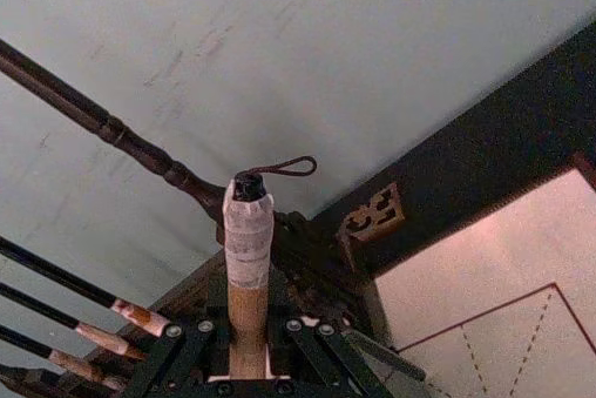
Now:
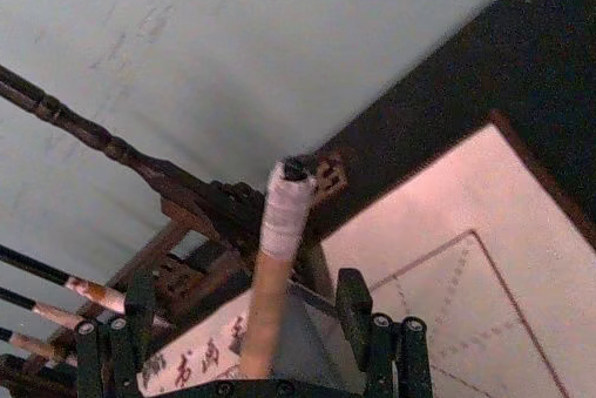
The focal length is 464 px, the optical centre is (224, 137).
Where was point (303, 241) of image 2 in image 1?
[356, 277]
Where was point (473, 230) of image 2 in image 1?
[555, 284]
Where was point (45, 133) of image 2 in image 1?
[93, 146]
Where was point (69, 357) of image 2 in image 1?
[106, 379]
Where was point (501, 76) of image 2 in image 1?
[584, 117]
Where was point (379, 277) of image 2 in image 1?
[443, 325]
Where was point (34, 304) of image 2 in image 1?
[77, 323]
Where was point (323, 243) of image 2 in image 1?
[377, 282]
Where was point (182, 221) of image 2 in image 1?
hidden
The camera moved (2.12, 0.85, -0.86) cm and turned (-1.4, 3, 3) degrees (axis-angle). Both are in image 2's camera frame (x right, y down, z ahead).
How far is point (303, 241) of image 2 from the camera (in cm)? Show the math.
In image 1: (356, 277)
Lens distortion: small
With the camera's turn undone = (356, 277) rotated by (1.4, -3, -3) degrees = (336, 257)
Parallax in x = 336 - 303 = 33 px
Pixels from centre = 336 - 224 = 112 px
Depth = (focal length * move right - pixels from centre * move ahead) / parallax = (464 * 2.12 - 112 * (-0.86)) / 33 = (983.68 - (-96.32)) / 33 = 1080 / 33 = 32.7 cm
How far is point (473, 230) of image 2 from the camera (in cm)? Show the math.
In image 1: (555, 284)
Lens distortion: small
With the camera's turn undone = (555, 284) rotated by (1.4, -3, -3) degrees = (524, 251)
Parallax in x = 524 - 473 = 51 px
Pixels from centre = 524 - 224 = 300 px
Depth = (focal length * move right - pixels from centre * move ahead) / parallax = (464 * 2.12 - 300 * (-0.86)) / 51 = (983.68 - (-258)) / 51 = 1241.68 / 51 = 24.3 cm
